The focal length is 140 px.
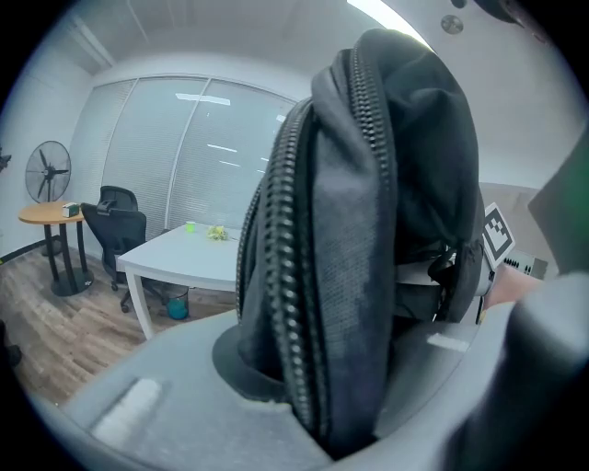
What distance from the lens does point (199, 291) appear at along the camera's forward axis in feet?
4.82

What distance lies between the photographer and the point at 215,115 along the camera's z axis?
107.9cm

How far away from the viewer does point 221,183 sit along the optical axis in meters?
1.28

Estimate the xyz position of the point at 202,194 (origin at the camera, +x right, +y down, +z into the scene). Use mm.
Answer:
(-949, -404, 1241)

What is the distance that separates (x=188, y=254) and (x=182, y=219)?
0.90 metres

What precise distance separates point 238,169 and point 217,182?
25.4 cm

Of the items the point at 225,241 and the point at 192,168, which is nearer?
the point at 225,241

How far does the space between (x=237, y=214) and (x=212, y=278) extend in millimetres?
1011

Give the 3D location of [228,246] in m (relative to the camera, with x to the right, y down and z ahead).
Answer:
(-0.455, 0.083, 0.888)

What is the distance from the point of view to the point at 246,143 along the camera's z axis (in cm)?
126.4

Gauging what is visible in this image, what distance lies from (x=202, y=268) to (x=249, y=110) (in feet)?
5.35

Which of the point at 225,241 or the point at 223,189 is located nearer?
the point at 225,241

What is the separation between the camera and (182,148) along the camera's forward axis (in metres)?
1.05

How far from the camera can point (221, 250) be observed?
78.5 centimetres

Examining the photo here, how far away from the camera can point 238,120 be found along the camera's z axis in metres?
1.18

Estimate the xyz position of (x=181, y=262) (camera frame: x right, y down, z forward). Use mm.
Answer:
(-530, 134, 533)

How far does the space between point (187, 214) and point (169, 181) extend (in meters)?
0.40

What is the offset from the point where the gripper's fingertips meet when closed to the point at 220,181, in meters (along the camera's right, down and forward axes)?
(-0.777, -0.589, 1.160)

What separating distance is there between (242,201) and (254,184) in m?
0.22

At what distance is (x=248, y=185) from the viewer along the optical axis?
1372 millimetres

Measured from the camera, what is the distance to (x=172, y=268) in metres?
0.47

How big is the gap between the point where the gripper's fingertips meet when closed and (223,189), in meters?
1.50
